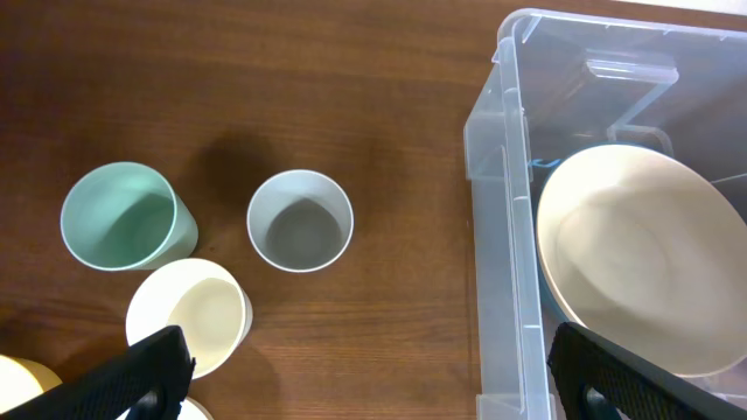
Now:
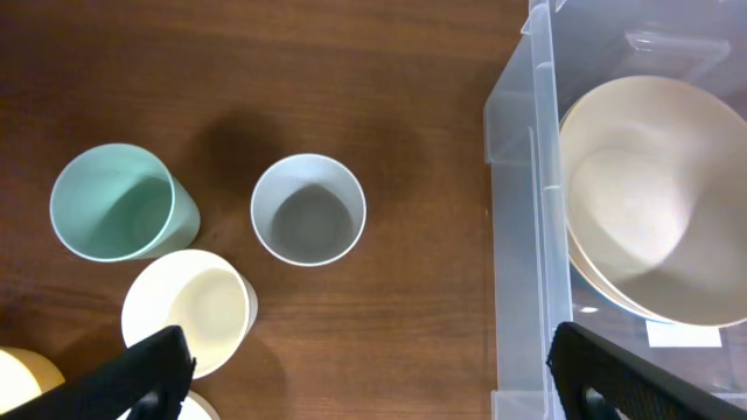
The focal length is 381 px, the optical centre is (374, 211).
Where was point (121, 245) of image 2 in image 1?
[125, 256]
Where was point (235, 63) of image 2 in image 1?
[232, 88]
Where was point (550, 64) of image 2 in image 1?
[516, 90]
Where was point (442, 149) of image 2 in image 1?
[426, 166]
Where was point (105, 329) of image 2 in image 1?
[106, 339]
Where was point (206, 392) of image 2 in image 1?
[202, 398]
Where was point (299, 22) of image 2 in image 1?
[292, 51]
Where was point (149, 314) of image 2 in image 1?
[150, 321]
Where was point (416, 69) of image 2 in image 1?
[400, 93]
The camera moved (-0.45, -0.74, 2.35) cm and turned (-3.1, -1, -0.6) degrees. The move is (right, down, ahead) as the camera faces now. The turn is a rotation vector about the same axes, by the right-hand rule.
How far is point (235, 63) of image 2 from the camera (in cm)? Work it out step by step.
Same point in image 1: (232, 88)
Lens distortion: small
With the camera's turn undone = (232, 88) rotated by (3.1, 1, 0.6) degrees = (238, 64)
Shift in x = 238 − 235 = 3 px, too small to triangulate
Estimated depth ≈ 36.5 cm
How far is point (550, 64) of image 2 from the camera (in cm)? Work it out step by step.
Same point in image 1: (516, 90)
Lens distortion: small
With the camera's turn undone = (516, 90) rotated by (3.1, 1, 0.6) degrees = (528, 68)
Shift in x = 528 − 550 = -22 px
Pixels from centre = 528 − 374 = 154 px
Depth = (focal length × move right − pixels from centre × move ahead) / shift = (381 × (-0.45) − 154 × 2.35) / (-22) = (-171.45 − 361.9) / (-22) = -533.35 / (-22) = 24.2 cm
